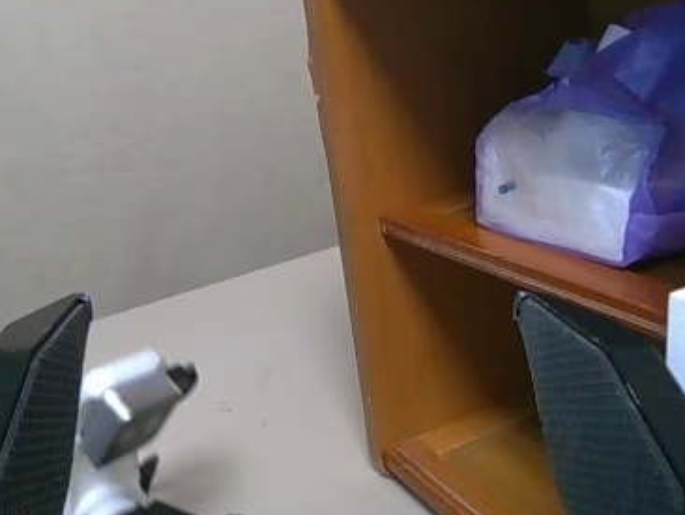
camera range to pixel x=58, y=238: 0.823 meters.
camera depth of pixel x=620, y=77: 0.288 meters.
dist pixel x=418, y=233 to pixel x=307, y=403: 0.215 meters.
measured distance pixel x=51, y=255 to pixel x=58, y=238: 0.022 meters.
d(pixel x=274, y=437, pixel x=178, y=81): 0.500 meters.
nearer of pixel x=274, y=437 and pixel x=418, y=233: Pixel x=418, y=233.
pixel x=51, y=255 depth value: 0.824 meters.
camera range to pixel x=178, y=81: 0.840 meters.
